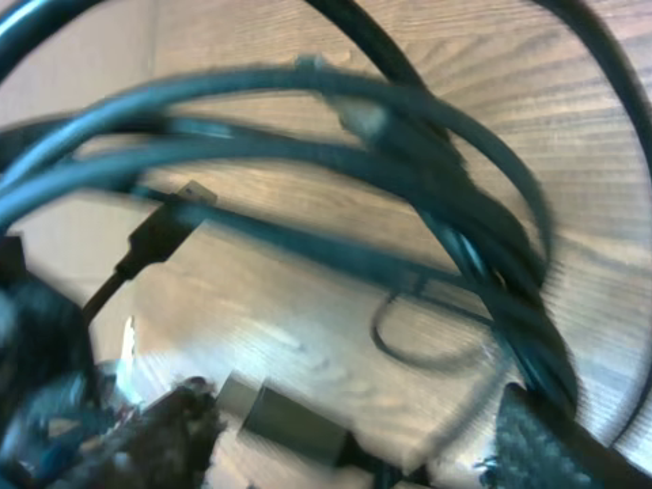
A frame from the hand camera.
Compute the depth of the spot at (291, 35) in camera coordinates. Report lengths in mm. 430
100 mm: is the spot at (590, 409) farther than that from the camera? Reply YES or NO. YES
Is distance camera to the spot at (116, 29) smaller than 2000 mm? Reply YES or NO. YES
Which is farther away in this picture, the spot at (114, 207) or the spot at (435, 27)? spot at (114, 207)
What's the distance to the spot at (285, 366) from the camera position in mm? 451
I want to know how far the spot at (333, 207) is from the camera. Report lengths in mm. 393
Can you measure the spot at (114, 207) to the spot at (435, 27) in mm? 647
